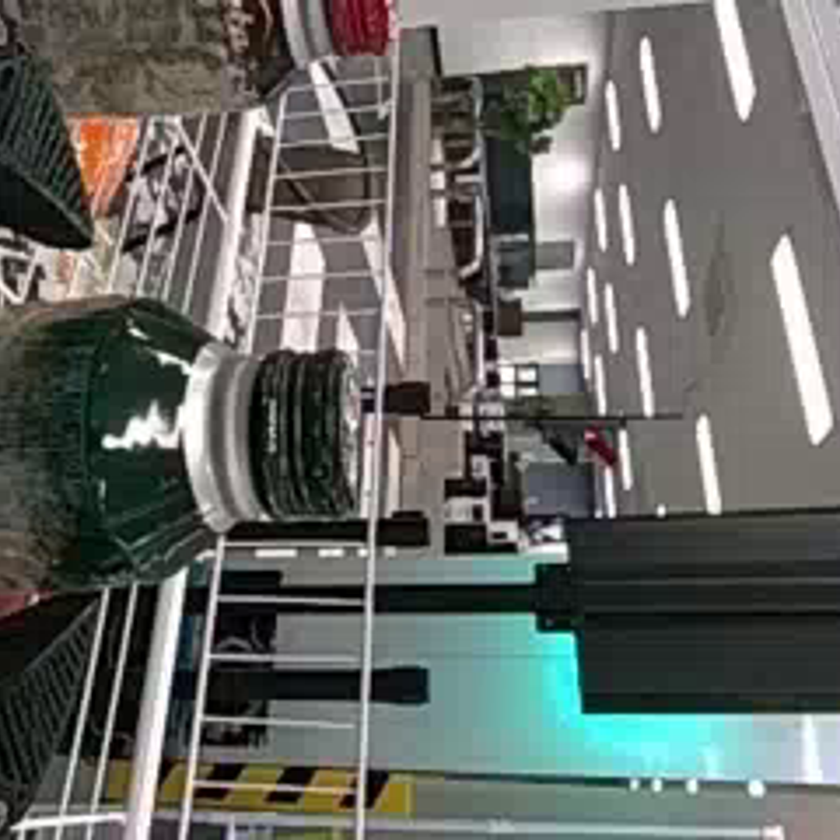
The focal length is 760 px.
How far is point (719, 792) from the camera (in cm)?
167.5
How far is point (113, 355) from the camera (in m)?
0.15
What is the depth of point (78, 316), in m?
0.15
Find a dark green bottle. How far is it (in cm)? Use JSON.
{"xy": [26, 446], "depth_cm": 14.3}
